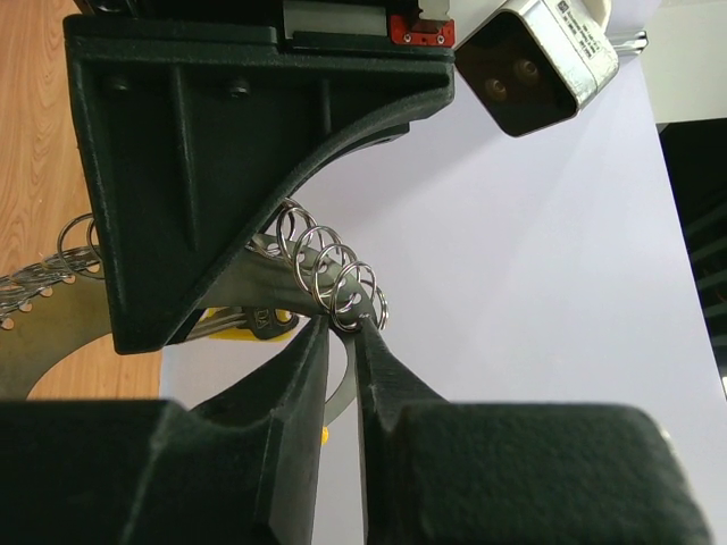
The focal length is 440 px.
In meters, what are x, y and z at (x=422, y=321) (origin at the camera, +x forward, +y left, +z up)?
(0.772, -0.108, -0.091)

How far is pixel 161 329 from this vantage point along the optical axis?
0.413ft

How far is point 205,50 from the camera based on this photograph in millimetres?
106

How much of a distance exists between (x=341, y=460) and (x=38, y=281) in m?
0.665

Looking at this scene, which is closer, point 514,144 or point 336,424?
point 336,424

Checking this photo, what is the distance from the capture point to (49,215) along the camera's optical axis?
53.5cm

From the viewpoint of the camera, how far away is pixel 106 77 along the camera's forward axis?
105 mm

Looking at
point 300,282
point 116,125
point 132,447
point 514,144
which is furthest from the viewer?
point 514,144

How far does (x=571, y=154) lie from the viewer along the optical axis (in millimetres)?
825

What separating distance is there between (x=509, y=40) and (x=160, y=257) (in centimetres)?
12.7

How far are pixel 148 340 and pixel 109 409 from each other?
0.102 m

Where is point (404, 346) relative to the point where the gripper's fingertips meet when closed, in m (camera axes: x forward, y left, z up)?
(0.614, -0.084, -0.113)

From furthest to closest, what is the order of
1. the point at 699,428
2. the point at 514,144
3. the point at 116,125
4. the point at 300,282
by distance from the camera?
the point at 514,144, the point at 699,428, the point at 300,282, the point at 116,125

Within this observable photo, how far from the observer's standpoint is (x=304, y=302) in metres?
0.142

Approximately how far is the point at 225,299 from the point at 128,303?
0.092ft

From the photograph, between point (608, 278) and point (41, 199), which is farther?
point (608, 278)

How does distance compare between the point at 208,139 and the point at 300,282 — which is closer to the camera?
the point at 208,139

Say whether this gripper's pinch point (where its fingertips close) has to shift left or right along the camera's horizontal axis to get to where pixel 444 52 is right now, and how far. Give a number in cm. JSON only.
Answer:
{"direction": "right", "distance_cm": 3.0}

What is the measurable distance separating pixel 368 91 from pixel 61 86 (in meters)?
0.625

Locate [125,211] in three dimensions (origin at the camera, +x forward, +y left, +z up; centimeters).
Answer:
(11.7, 6.3, 1.5)

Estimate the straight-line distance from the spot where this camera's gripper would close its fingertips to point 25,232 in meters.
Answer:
0.517

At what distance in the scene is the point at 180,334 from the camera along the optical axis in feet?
0.467

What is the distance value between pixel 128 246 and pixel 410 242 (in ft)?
2.335

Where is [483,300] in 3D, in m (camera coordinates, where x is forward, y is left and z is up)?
(0.772, -0.215, -0.053)

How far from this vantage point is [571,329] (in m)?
0.745

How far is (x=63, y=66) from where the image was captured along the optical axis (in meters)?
0.577

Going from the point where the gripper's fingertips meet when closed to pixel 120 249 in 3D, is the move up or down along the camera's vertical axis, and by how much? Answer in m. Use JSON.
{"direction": "up", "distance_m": 0.025}
